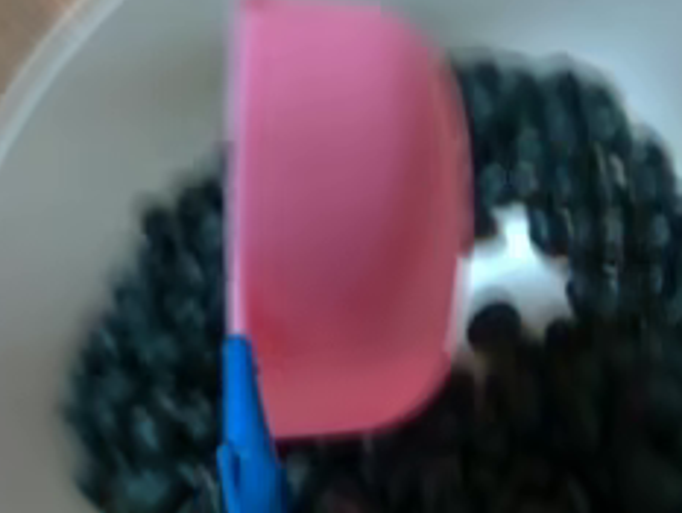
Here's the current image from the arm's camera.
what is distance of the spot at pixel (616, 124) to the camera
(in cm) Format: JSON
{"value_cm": 20.0}
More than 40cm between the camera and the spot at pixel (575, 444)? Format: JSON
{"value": false}
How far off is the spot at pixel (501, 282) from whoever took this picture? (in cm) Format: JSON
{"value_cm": 20.3}
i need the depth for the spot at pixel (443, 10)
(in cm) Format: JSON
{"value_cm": 21.7}
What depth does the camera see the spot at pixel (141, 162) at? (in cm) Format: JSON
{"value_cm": 22.9}
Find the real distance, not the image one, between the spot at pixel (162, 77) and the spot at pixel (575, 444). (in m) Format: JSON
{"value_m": 0.124}
